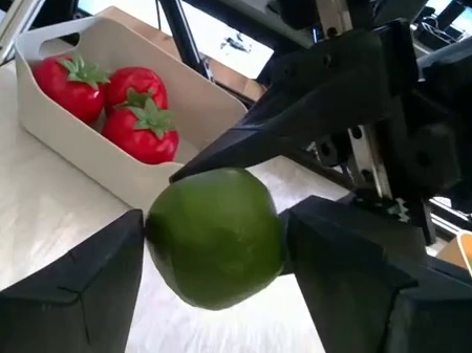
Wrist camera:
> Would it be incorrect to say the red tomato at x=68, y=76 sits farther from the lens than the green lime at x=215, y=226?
no
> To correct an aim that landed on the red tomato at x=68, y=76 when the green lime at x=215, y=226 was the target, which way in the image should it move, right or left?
right
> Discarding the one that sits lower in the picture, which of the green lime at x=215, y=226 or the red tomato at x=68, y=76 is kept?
the red tomato
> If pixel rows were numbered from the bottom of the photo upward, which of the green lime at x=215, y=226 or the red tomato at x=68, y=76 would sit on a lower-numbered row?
the green lime
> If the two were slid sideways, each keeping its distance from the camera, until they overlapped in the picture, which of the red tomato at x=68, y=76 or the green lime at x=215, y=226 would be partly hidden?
the red tomato
